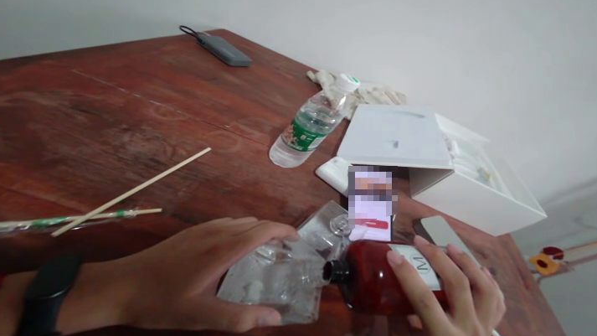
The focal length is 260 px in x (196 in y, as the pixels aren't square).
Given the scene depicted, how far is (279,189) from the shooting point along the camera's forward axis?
423mm

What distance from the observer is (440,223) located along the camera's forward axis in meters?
0.46

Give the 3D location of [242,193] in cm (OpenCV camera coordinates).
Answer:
(-7.3, 4.3, 39.3)

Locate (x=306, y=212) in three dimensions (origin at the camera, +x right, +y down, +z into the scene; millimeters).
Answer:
(14, 82, 406)

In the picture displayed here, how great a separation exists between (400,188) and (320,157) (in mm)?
184

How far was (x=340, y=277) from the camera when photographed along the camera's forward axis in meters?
0.26

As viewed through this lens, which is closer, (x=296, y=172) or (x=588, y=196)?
(x=296, y=172)

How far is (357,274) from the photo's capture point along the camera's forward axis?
0.824 feet

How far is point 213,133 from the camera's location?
1.474 ft

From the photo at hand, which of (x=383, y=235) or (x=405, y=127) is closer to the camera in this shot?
(x=383, y=235)

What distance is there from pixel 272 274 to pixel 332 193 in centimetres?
19.7

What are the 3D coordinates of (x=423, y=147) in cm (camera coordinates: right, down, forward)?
(24.3, -4.8, 48.1)

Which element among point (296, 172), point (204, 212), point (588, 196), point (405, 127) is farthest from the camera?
point (588, 196)

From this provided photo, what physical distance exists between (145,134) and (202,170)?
0.356 feet

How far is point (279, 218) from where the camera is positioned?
0.39 metres

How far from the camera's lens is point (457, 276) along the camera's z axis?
9.19 inches

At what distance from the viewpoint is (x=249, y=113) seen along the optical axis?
526 mm

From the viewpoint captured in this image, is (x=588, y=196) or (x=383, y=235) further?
(x=588, y=196)

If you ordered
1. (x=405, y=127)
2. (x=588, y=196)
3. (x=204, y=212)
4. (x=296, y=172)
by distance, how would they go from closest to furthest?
1. (x=204, y=212)
2. (x=296, y=172)
3. (x=405, y=127)
4. (x=588, y=196)

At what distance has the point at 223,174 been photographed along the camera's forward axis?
40.3 cm

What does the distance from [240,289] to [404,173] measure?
1.403 feet

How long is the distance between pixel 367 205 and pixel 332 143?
196 mm

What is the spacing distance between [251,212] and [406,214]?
0.908ft
